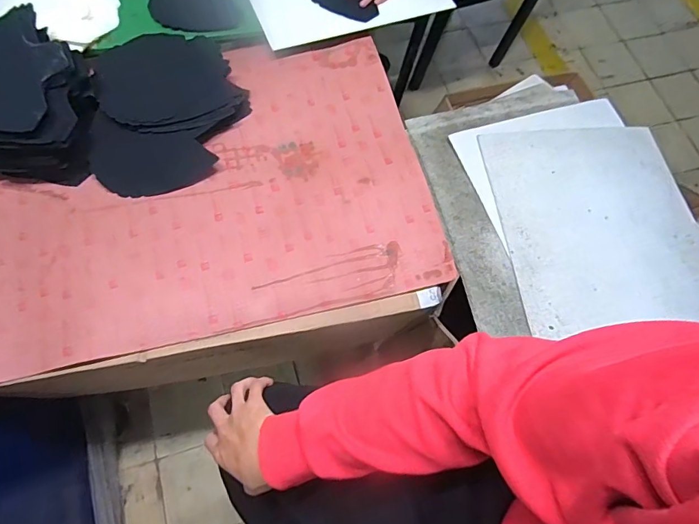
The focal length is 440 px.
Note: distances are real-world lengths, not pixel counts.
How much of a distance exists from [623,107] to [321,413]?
1813 mm

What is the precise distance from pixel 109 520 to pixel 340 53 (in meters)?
1.12

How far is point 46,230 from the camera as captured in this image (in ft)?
2.21

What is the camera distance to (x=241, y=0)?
83.1 cm

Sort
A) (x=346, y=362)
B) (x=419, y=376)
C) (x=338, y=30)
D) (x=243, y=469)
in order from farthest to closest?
1. (x=346, y=362)
2. (x=338, y=30)
3. (x=243, y=469)
4. (x=419, y=376)

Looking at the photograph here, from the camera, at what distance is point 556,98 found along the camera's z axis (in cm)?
99.1

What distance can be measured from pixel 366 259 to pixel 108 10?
691mm

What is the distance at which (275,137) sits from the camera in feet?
2.58

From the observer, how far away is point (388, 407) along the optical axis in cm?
36.6

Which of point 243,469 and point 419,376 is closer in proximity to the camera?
point 419,376

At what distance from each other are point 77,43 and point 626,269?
1099mm

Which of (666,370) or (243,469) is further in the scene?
(243,469)

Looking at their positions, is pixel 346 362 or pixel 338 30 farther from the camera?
pixel 346 362

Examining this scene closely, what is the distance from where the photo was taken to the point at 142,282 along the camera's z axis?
25.99 inches

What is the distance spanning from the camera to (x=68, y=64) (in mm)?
632

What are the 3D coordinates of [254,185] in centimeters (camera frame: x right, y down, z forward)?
(-16.7, -13.4, 74.8)

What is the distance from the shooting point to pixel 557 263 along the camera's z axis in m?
0.86

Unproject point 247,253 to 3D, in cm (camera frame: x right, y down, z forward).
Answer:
(-16.9, -1.5, 70.4)

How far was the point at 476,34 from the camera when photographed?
171.9cm

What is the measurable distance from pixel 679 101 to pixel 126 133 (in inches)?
74.49

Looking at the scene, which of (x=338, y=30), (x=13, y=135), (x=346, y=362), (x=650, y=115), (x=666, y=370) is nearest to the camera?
(x=666, y=370)

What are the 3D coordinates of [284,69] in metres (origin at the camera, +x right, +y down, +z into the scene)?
(-0.127, -0.369, 0.813)

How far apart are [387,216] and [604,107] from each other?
625 millimetres
